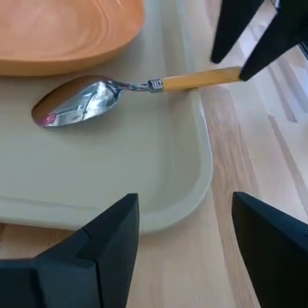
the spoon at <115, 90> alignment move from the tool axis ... 4 cm left and 3 cm up
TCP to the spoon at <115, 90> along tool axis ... 11 cm
